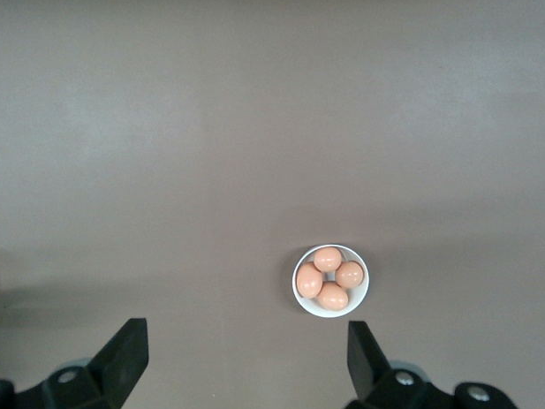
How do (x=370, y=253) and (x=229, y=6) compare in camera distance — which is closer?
(x=229, y=6)

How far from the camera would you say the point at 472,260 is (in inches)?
22.45

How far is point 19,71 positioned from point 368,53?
0.535 metres

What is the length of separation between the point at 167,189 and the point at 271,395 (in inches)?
15.93

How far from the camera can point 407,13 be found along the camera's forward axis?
0.511 metres

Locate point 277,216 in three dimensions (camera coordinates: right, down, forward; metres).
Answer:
(0.009, 0.020, 0.557)

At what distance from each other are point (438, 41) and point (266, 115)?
287 millimetres

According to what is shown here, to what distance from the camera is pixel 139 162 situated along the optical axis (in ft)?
1.779

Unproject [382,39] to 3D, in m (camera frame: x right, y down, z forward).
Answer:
(0.167, -0.252, 0.516)

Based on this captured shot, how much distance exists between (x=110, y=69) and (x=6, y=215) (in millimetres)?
294

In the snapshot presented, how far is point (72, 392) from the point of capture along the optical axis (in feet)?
0.324

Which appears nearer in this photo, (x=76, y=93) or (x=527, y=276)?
(x=76, y=93)

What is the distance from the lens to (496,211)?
1.831 ft

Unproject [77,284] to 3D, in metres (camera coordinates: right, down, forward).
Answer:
(-0.329, 0.134, 0.572)

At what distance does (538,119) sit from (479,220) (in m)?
0.181

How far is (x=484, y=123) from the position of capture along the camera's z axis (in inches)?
21.11

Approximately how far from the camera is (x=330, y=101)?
1.737ft

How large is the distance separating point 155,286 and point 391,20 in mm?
565

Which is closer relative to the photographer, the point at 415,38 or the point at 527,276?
the point at 415,38

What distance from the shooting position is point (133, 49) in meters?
0.515

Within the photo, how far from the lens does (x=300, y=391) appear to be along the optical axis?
605 mm
